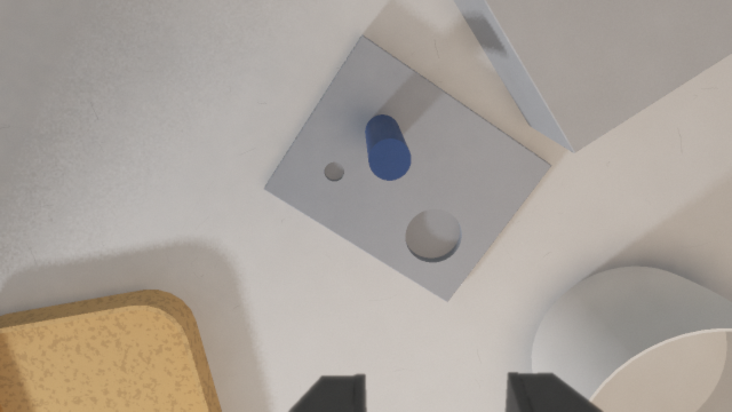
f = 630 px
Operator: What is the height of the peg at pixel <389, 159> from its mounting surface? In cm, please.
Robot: about 6.0 cm
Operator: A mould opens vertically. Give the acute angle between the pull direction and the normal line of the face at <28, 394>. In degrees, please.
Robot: about 0 deg
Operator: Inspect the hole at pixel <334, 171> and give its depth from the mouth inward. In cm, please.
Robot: about 0.3 cm
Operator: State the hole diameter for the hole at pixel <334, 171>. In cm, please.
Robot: about 0.9 cm
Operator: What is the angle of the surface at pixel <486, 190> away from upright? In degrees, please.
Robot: about 90 deg
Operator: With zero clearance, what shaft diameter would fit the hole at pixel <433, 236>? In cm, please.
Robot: about 2.8 cm
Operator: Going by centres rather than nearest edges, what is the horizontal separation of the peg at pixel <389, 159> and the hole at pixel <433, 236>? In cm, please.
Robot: about 5.8 cm
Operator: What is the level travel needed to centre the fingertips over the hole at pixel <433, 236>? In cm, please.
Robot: about 3.7 cm
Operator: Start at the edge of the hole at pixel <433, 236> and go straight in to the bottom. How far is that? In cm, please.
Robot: about 0.6 cm
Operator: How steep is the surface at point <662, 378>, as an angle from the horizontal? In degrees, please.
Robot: about 0 deg
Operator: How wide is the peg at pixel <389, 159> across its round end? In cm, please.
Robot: about 1.6 cm
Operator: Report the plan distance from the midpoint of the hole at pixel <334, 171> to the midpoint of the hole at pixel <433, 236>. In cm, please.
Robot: about 5.8 cm
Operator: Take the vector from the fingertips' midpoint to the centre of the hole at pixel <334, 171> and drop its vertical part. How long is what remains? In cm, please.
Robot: about 2.5 cm
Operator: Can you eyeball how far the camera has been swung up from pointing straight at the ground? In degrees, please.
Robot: about 17 deg
